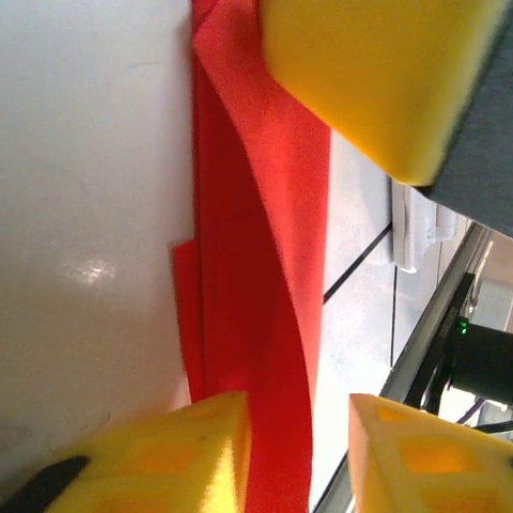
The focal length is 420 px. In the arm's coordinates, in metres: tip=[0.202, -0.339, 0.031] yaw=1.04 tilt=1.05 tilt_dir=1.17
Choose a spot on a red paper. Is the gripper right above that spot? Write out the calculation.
Red paper: pixel (251, 269)
Where the gripper would land: (285, 408)
Error right in the image ≈ 0.003 m
Error up in the image ≈ 0.031 m
Image right, in the arm's axes = (cos(yaw), sin(yaw)) = (cos(1.04), sin(1.04)) = (0.506, 0.862)
Image up, in the arm's axes = (-sin(yaw), cos(yaw)) = (-0.862, 0.506)
Move = error right * image right + error up * image up = 0.003 * (0.506, 0.862) + 0.031 * (-0.862, 0.506) = (-0.025, 0.018) m
Target = tip + move = (0.202, -0.339) + (-0.025, 0.018) = (0.177, -0.321) m
Length of the move = sqrt((-0.025)^2 + 0.018^2) = 0.031 m
Lined up (within 0.02 m)? 0.031 >= 0.02, so no
